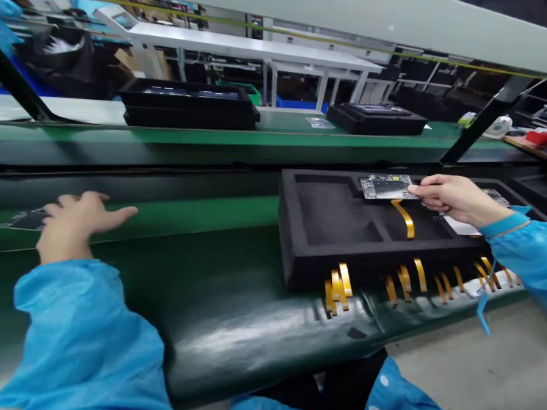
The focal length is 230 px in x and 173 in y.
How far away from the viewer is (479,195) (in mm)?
271

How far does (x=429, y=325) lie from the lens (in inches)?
13.87

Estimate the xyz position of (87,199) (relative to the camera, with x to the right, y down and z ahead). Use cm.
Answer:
(-28.0, -0.7, 41.7)

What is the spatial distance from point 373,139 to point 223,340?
1.05 metres

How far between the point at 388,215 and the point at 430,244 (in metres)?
0.09

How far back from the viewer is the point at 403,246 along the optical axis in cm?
26.8

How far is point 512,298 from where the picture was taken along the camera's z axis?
0.42 m

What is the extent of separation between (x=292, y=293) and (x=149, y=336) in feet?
0.69

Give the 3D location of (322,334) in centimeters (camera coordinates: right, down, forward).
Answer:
(7.8, 27.7, 33.4)

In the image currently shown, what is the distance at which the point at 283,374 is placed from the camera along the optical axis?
0.31 meters

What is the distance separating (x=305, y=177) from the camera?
0.40 meters

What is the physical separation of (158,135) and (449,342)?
5.567 ft

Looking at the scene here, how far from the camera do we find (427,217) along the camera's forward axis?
0.35 meters

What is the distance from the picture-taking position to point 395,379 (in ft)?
1.24

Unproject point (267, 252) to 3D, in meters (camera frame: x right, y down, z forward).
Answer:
(-0.009, 0.127, 0.459)

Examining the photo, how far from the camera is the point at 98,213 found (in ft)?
1.28

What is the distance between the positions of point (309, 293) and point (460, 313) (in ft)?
1.02
